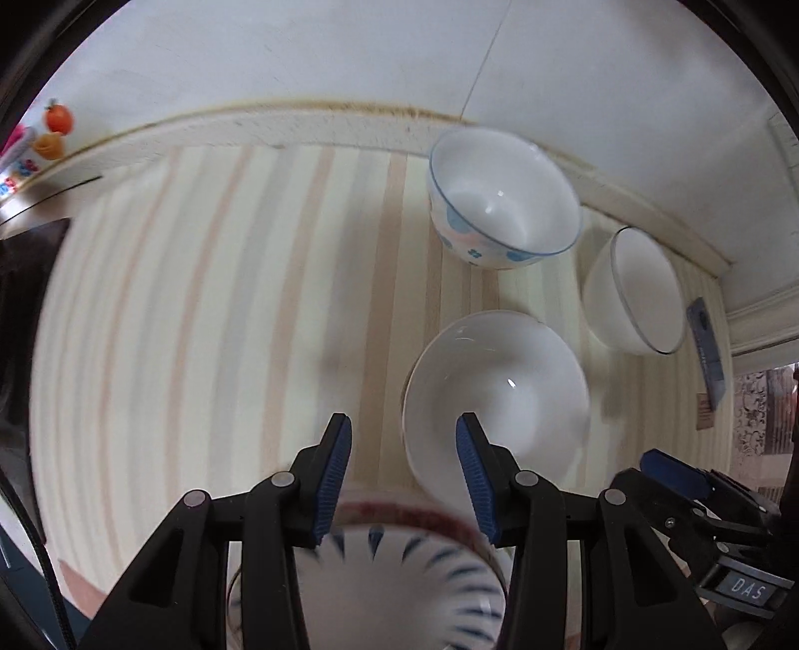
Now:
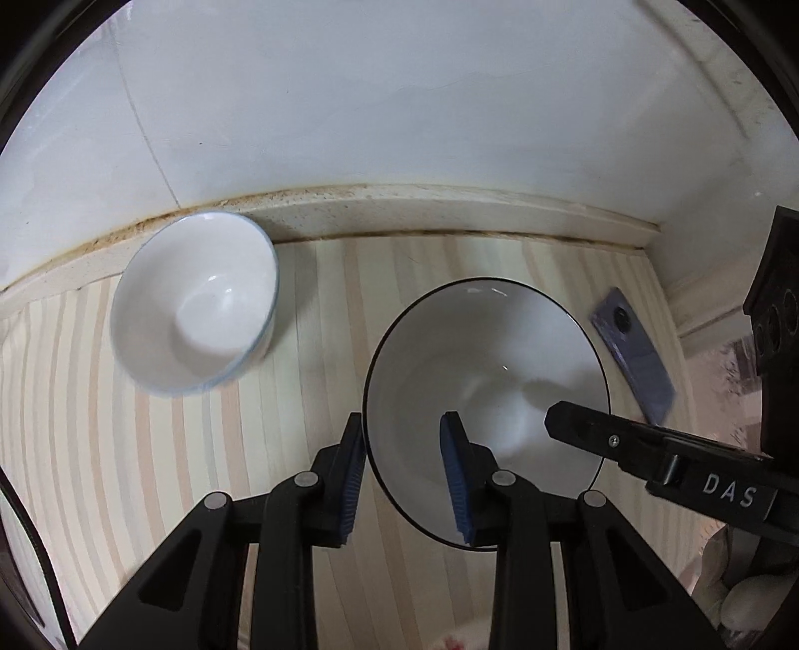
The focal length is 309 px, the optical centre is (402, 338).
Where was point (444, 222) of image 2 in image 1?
[621, 213]
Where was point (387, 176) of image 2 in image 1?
[608, 168]
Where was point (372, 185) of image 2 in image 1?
[596, 170]
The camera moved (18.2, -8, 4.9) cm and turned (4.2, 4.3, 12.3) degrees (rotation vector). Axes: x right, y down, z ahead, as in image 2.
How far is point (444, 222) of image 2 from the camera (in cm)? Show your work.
Match in image 1: (621, 213)
Lens distortion: too large to triangulate
Depth ≈ 28.5 cm
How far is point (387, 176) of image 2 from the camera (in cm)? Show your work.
Match in image 1: (608, 168)
Lens distortion: too large to triangulate
Depth ≈ 23.1 cm
